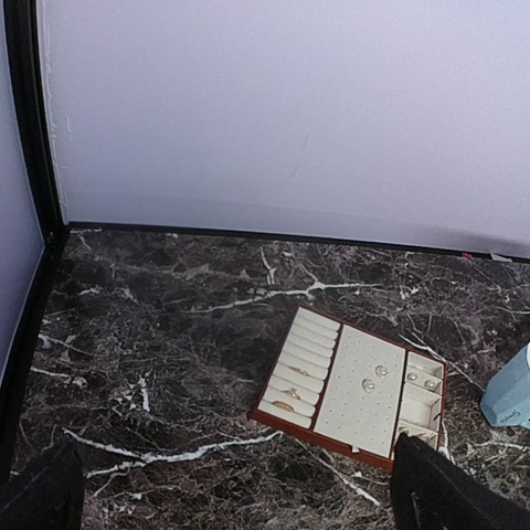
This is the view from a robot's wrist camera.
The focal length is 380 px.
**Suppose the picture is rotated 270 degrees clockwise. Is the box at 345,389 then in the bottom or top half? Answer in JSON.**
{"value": "top"}

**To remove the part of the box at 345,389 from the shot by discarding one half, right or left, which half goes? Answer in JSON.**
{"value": "right"}

